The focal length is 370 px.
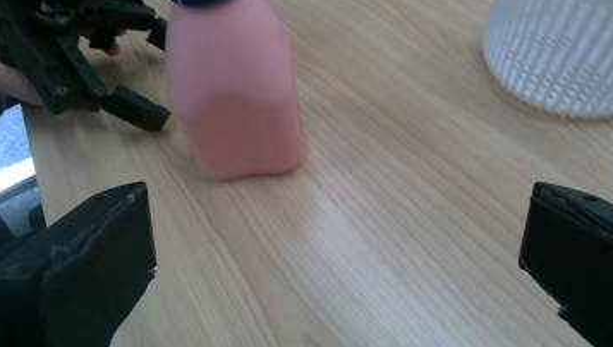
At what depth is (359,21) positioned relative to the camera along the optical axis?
34.4 cm

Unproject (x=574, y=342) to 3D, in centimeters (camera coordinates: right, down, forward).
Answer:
(11.9, 7.5, 16.5)

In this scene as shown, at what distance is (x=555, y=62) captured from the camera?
8.65 inches

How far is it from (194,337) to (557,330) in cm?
16.9

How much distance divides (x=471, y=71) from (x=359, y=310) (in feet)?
0.667

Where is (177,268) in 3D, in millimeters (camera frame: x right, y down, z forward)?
(-72, 53, 207)

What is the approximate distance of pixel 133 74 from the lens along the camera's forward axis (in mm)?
329

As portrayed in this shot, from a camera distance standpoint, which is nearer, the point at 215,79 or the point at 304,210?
the point at 215,79

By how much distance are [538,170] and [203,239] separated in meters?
0.203

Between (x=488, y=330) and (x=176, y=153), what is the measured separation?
21.6 cm

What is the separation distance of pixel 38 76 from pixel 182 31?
0.412 ft

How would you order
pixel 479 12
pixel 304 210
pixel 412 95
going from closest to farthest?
pixel 304 210 → pixel 412 95 → pixel 479 12

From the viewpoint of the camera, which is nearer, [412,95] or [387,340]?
[387,340]

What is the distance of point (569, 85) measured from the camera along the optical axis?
0.735 feet

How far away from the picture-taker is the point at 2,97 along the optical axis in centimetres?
27.9

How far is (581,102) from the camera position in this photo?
0.754 ft

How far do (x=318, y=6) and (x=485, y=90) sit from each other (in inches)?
7.33

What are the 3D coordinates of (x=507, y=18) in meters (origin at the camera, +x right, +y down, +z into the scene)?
(0.127, -0.099, 0.236)

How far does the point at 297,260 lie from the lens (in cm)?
20.3

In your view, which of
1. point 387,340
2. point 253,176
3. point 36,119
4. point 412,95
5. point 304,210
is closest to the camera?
point 387,340

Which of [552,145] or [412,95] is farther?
[412,95]

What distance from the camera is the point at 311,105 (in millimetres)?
279

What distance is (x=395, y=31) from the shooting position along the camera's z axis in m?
0.327
